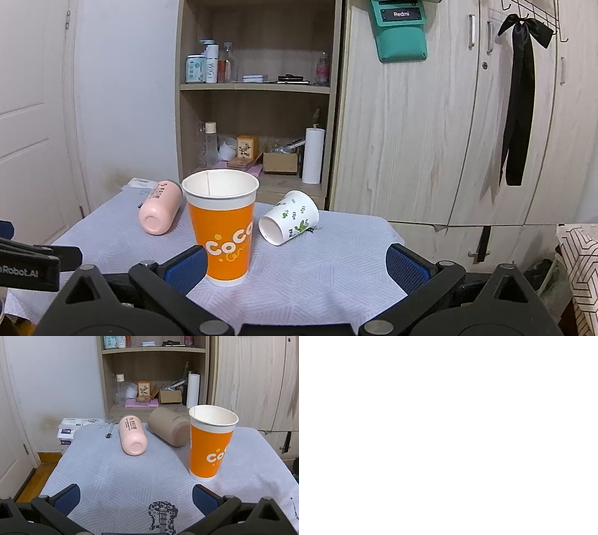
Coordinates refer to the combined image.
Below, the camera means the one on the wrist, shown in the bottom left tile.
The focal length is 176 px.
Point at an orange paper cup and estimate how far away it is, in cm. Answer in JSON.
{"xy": [211, 445], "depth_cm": 27.8}
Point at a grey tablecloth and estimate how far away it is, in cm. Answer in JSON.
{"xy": [132, 478], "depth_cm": 35.6}
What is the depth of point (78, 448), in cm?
45.7
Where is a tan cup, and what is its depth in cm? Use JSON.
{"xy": [169, 430], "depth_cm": 41.2}
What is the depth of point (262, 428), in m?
0.743
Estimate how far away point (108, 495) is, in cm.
31.9
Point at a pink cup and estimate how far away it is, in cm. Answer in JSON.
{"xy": [133, 438], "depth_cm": 39.0}
